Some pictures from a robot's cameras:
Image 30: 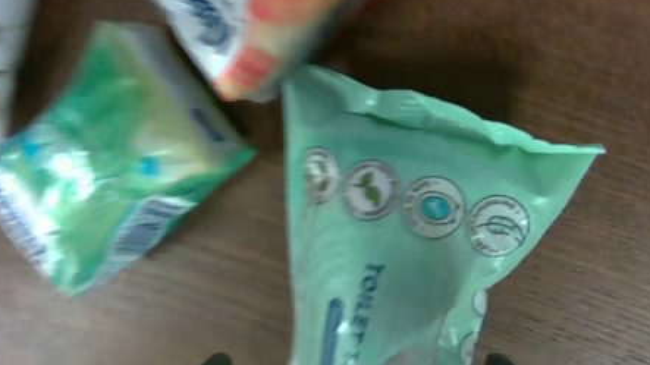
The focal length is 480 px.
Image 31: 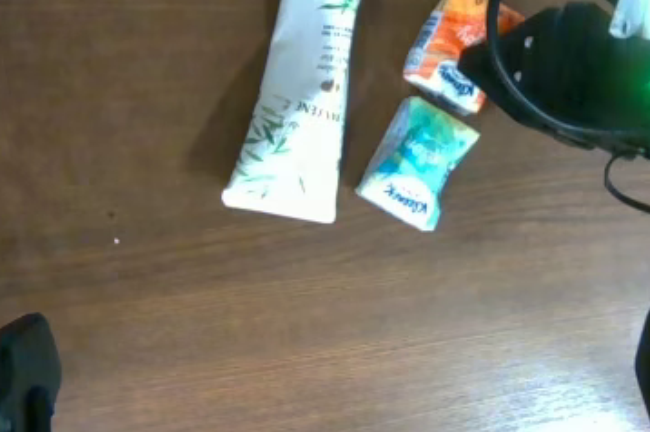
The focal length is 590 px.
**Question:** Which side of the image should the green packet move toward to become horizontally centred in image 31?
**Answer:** Left.

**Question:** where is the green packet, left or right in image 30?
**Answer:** Left.

